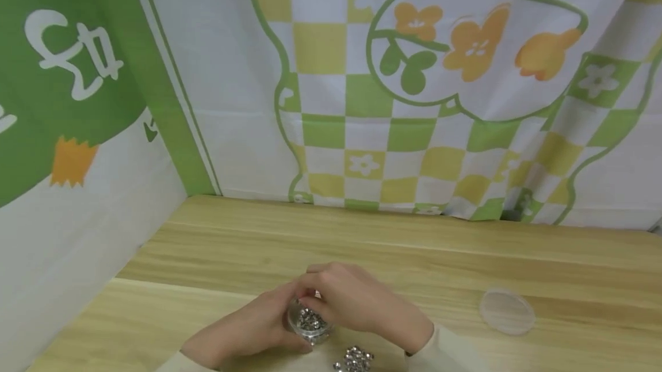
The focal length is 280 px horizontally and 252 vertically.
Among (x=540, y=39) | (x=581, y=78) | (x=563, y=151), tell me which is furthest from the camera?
(x=563, y=151)

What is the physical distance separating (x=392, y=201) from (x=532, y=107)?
0.966 ft

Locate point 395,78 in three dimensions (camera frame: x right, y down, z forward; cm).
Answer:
(9.5, -17.3, 40.2)

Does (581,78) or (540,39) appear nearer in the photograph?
(540,39)

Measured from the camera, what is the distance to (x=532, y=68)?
37.3 cm

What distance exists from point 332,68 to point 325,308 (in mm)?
355

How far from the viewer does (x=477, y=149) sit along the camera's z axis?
46.9 cm

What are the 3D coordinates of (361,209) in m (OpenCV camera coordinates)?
(0.067, 0.059, 0.626)

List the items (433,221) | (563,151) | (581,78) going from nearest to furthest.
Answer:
(581,78) < (563,151) < (433,221)

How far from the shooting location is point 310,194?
0.609 meters

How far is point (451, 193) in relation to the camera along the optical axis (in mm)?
550

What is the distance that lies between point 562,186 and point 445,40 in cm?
37.4

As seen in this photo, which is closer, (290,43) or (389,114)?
(290,43)

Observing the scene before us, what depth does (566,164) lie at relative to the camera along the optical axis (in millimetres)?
481

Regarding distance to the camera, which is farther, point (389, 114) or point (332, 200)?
point (332, 200)

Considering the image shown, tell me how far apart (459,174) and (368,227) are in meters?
0.211

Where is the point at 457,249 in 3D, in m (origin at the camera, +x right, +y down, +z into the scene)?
(0.240, 0.134, 0.532)

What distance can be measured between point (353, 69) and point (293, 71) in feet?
0.290

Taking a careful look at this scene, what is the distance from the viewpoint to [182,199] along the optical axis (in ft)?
2.160

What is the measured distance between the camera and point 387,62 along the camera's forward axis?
393 mm

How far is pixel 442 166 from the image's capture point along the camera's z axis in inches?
20.13

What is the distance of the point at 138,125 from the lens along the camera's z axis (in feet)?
1.628

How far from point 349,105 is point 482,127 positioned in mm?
219
